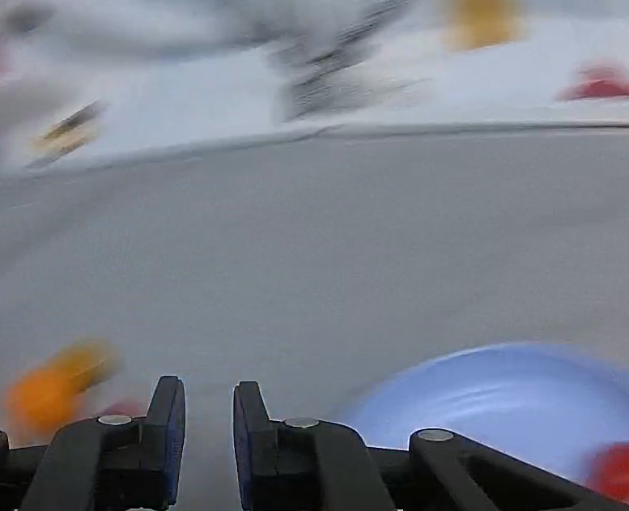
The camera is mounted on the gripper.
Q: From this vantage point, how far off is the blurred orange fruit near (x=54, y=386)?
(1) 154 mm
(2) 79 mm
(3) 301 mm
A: (3) 301 mm
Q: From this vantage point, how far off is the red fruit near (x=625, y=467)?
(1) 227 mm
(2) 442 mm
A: (1) 227 mm
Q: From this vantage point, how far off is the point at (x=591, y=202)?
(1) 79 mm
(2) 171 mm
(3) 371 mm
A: (3) 371 mm
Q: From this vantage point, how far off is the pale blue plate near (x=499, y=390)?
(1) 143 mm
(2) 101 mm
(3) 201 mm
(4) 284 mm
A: (4) 284 mm
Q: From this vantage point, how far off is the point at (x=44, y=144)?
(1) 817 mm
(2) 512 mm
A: (2) 512 mm
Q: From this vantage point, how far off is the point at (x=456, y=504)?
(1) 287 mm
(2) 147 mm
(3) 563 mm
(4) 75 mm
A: (4) 75 mm
